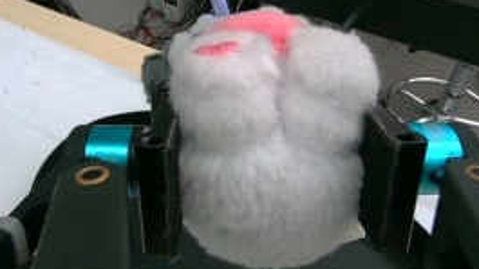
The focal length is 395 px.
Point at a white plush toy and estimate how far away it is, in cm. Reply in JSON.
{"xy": [272, 139], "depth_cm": 8.2}
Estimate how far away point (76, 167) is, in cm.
7.1
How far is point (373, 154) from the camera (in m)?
0.08
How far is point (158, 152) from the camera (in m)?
0.07
